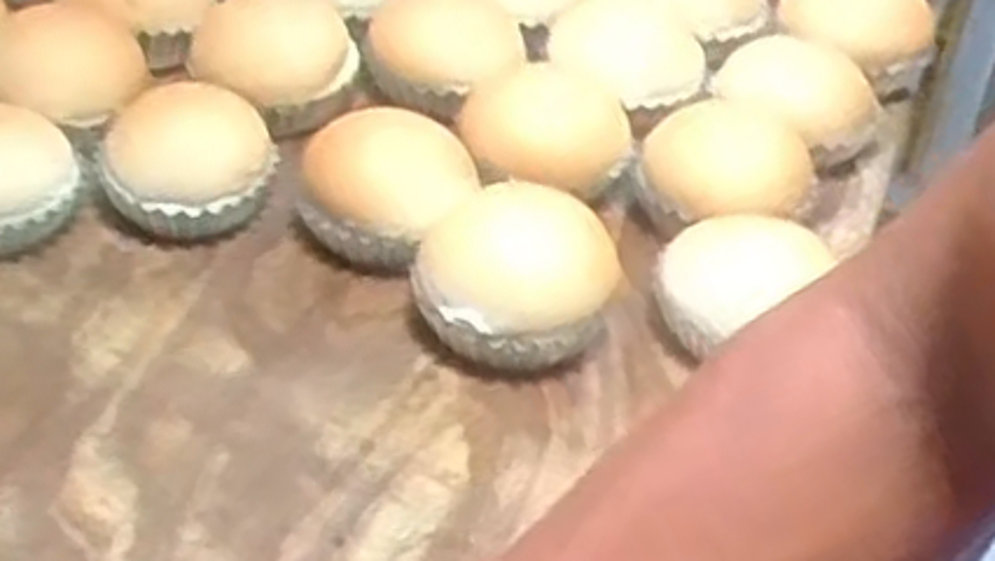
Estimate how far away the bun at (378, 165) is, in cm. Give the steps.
Endpoints: (299, 172), (477, 172)
Physical size ≈ 9.3 cm
Size in pixels = 477 - 299 = 178 px
Focal length ≈ 1490 px
Distance = focal length · physical size / size in pixels = 1490 · 9.3 / 178 = 77.8 cm
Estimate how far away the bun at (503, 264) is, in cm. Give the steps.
Endpoints: (410, 275), (621, 275)
Physical size ≈ 10.5 cm
Size in pixels = 621 - 410 = 211 px
Distance = focal length · physical size / size in pixels = 1490 · 10.5 / 211 = 74.1 cm
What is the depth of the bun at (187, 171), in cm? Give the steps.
Endpoints: (95, 158), (279, 158)
Physical size ≈ 9.7 cm
Size in pixels = 279 - 95 = 184 px
Distance = focal length · physical size / size in pixels = 1490 · 9.7 / 184 = 78.5 cm
